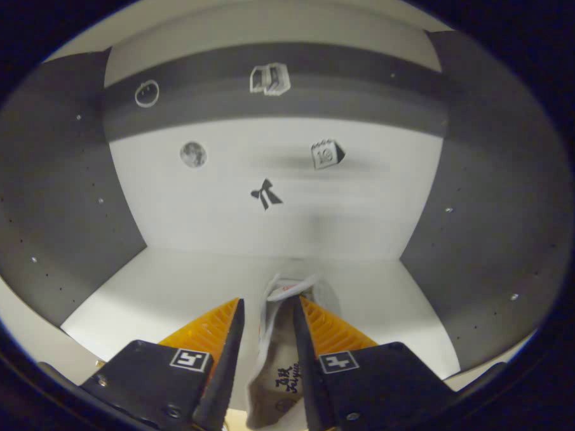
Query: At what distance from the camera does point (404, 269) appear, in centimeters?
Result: 29.8 cm.
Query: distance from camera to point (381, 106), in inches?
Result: 7.3 in.
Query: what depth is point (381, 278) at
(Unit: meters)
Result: 0.282 m.
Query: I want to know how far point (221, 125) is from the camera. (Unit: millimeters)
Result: 208 mm.
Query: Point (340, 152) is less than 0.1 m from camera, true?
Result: No.
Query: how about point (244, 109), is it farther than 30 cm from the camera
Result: No.
